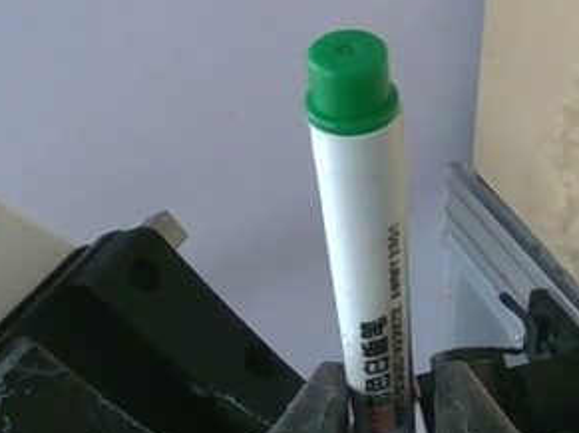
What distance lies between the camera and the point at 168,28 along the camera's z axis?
2.381 feet

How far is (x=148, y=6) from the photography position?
2.344 ft

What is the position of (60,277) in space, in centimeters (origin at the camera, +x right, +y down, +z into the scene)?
(-5.1, 1.4, 20.1)

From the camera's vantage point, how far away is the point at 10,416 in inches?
6.91

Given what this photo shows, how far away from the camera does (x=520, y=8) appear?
0.676m

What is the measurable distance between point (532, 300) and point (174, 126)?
0.340 m

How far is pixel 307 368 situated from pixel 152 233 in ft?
2.449

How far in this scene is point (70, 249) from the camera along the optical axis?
211 millimetres

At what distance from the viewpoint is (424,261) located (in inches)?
35.59

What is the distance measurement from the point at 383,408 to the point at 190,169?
0.668 meters

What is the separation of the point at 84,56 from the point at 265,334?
13.06 inches

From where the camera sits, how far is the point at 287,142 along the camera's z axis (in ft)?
2.610

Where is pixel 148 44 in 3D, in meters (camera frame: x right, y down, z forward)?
(-0.111, -0.138, 0.728)

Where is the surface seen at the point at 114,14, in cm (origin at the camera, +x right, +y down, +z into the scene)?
(-13.4, -15.7, 71.1)

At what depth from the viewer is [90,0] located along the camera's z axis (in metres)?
0.703

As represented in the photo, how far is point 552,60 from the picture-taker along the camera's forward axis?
2.088ft
